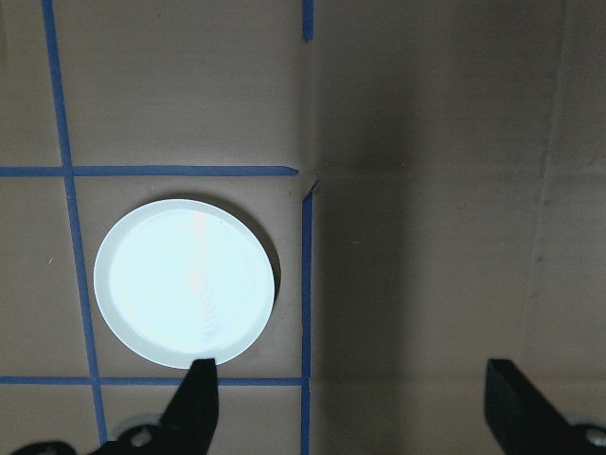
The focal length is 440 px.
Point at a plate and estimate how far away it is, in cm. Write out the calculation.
Position in the image: (184, 275)
Edge pixels: (96, 295), (271, 270)
Size in the image = √((271 - 96)² + (295 - 270)²) = 177 px
Physical size ≈ 18.5 cm
Depth = focal length · physical size / size in the image = 440 · 18.5 / 177 = 46.0 cm
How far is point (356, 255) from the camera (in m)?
0.454
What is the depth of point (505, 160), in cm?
42.7
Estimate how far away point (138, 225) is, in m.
0.442
